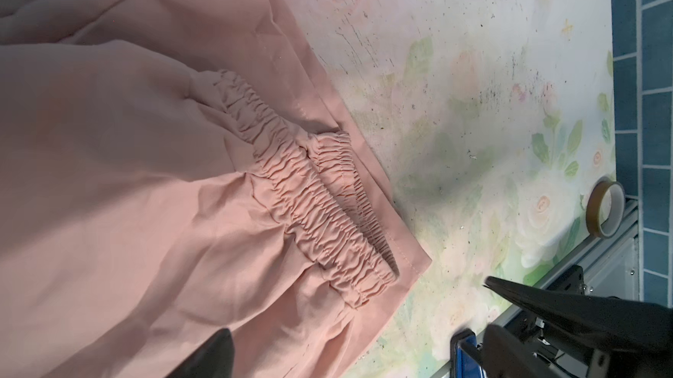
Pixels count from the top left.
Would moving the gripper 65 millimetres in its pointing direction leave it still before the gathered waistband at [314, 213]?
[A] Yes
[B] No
[A]
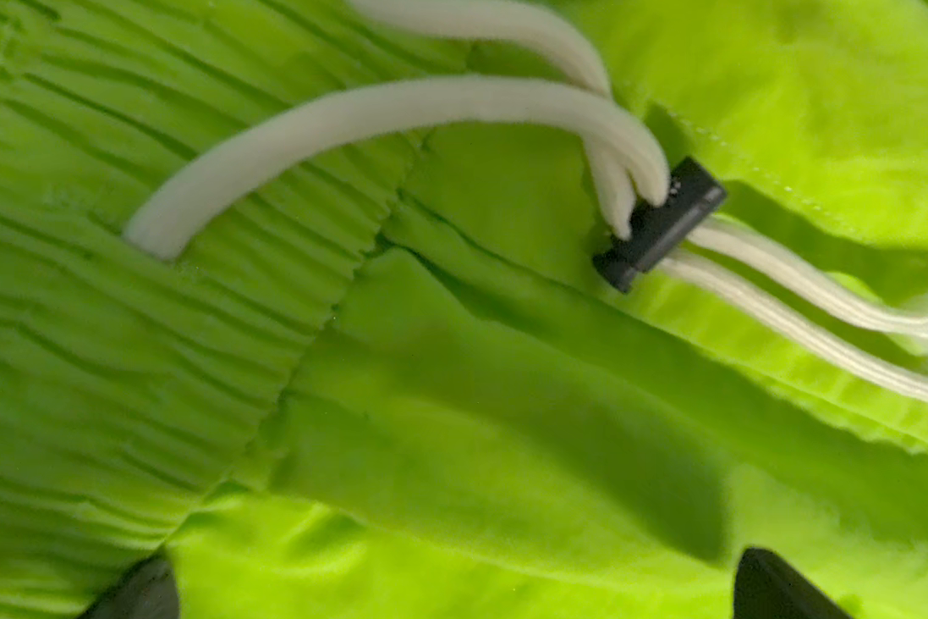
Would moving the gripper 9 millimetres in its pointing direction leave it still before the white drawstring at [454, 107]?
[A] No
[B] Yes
[B]
